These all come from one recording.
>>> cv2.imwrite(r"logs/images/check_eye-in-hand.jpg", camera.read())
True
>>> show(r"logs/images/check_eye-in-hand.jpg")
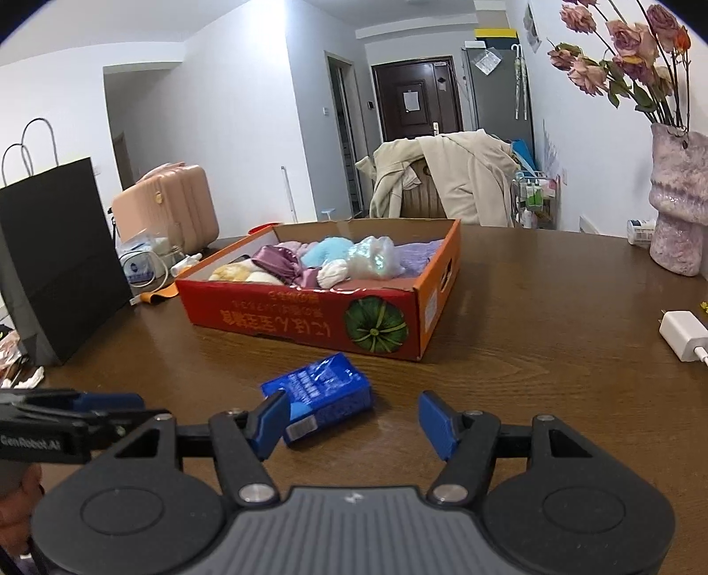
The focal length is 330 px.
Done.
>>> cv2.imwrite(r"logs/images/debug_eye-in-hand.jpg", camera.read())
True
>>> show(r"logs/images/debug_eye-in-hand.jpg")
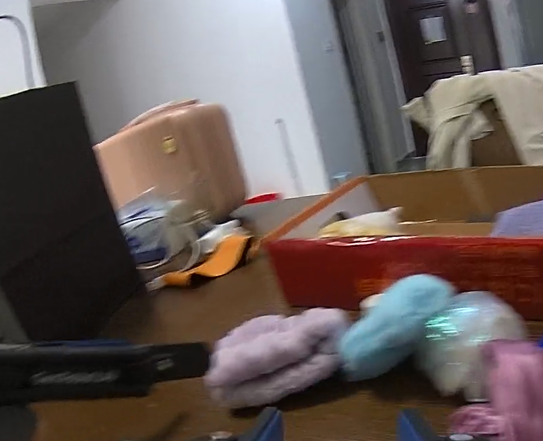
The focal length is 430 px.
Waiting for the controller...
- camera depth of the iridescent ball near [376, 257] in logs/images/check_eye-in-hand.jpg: 368 millimeters
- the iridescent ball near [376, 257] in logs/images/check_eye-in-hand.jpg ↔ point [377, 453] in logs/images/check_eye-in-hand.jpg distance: 225 millimeters
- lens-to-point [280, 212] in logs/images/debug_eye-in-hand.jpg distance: 793 millimeters
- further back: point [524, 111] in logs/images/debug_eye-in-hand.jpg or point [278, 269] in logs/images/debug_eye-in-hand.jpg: point [524, 111] in logs/images/debug_eye-in-hand.jpg
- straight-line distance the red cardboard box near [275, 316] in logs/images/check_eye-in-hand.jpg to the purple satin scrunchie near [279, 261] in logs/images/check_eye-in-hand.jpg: 115 millimeters
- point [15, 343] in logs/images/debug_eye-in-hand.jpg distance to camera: 415 millimeters
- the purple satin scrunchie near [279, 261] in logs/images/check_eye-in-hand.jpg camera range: 419 millimeters
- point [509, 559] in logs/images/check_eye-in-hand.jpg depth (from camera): 38 millimeters
